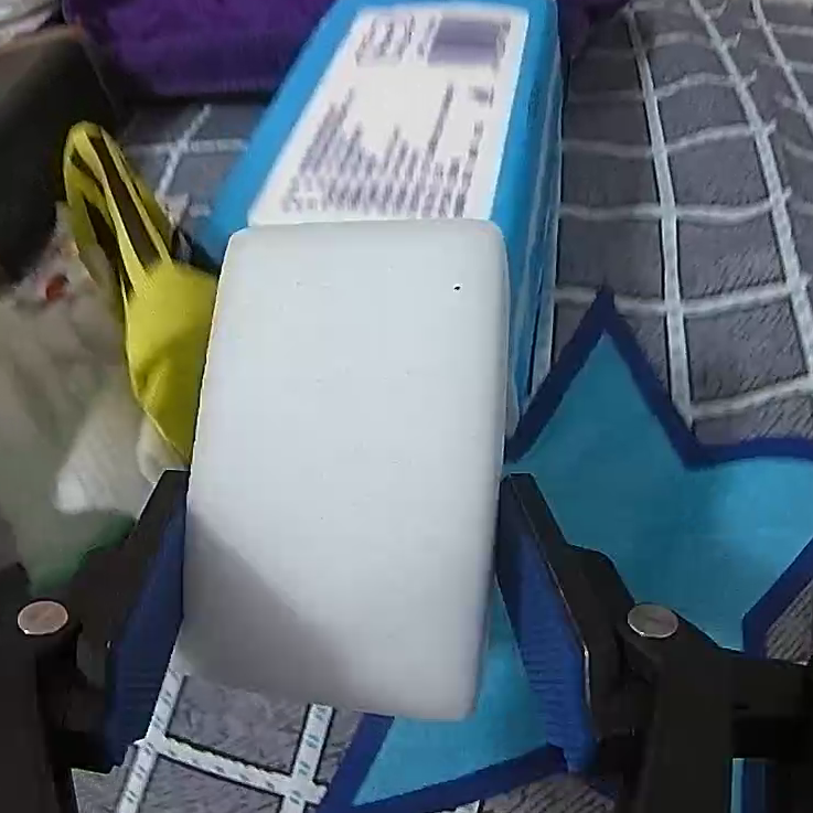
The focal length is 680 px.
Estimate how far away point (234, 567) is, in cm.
10.3
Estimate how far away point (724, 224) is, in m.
0.209
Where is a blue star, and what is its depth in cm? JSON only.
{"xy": [710, 532], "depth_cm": 15.0}
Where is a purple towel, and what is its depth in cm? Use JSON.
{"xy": [202, 4], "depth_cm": 40.0}
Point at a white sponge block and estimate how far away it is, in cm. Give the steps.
Pixel: (343, 482)
Edge pixels: (194, 445), (499, 474)
Apparent size = sqrt((499 - 194)^2 + (474 - 445)^2) = 306 px
Actual size: about 5.0 cm
Depth = focal length * actual size / apparent size = 680 * 5.0 / 306 = 11.1 cm
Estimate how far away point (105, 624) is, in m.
0.075
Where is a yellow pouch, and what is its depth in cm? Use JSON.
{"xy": [122, 234], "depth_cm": 15.5}
